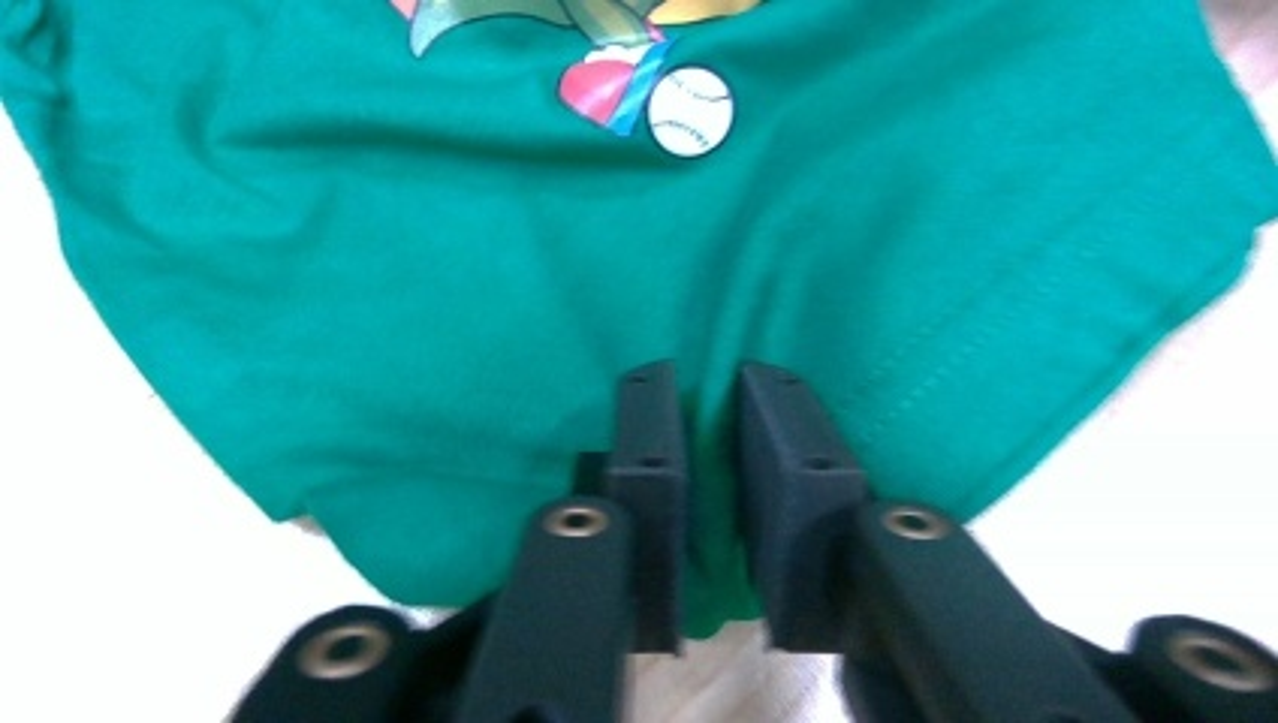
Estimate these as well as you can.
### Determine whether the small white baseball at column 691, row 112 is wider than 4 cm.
no

